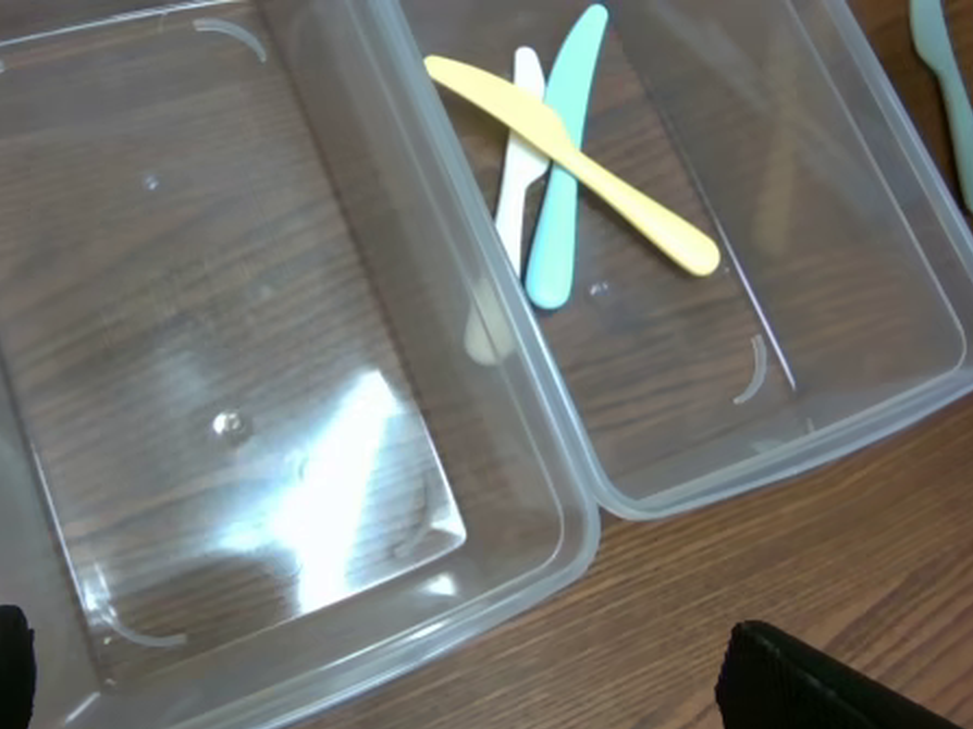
Robot self-check: advance 12cm in gripper direction; still short of the white knife at pixel (512,186)?
(A) No
(B) Yes
Answer:
(B) Yes
Along the direction of approach, how far does the mint knife at pixel (551,249) lie ahead of the tips?
(A) 53.8cm
(B) 26.2cm
Answer:
(B) 26.2cm
Need the left-right offset of the yellow knife at pixel (575,162) wrt the fingertips.
(A) 9.4cm left
(B) 9.4cm right
Answer:
(B) 9.4cm right
For alignment with the white knife at pixel (512,186), what lateral step should the arm take?
(A) 6.3cm right
(B) 6.3cm left
Answer:
(A) 6.3cm right
Tell me the sideways distance I'd have to cover to line up with the mint knife at pixel (551,249).
(A) 8.0cm left
(B) 8.0cm right
Answer:
(B) 8.0cm right
